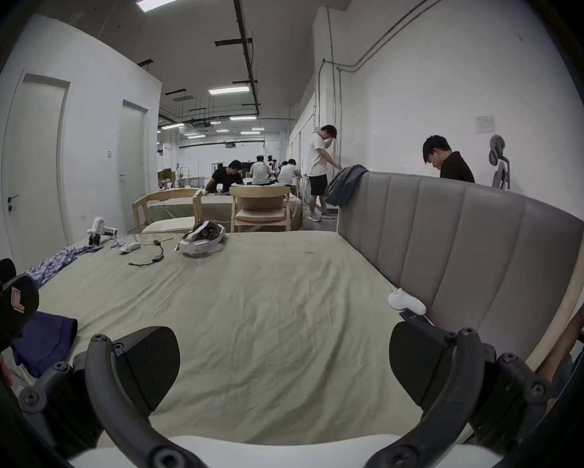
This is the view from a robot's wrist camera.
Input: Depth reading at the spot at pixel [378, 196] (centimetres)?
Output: About 68.2 cm.
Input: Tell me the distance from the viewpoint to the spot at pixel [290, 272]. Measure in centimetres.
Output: About 67.5 cm.
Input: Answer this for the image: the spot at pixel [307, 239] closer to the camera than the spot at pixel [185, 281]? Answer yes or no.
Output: No.
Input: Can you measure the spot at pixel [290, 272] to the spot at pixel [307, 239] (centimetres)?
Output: About 37.2 cm.
